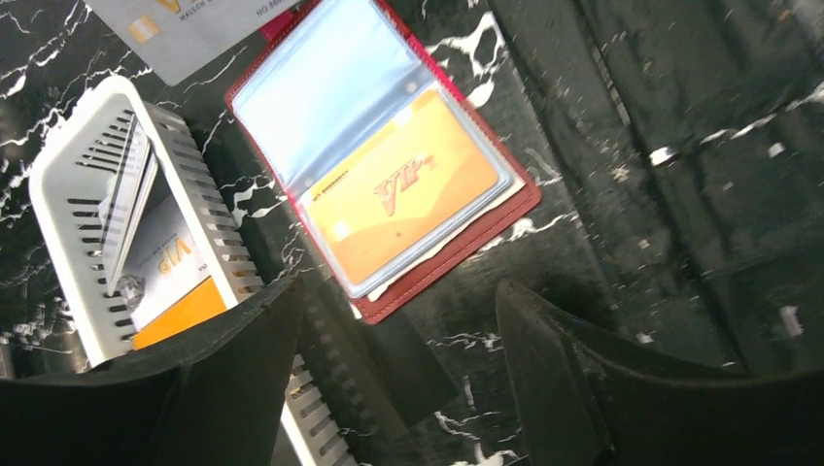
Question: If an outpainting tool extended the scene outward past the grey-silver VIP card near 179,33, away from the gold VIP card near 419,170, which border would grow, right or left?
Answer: left

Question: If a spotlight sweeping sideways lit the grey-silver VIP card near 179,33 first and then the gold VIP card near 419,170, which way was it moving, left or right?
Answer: right

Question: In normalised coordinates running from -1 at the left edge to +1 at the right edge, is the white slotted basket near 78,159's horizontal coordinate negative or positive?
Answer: negative

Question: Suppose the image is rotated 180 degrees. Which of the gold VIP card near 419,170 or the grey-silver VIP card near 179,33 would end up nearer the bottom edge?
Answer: the grey-silver VIP card

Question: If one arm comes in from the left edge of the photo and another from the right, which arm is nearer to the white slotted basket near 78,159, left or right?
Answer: left

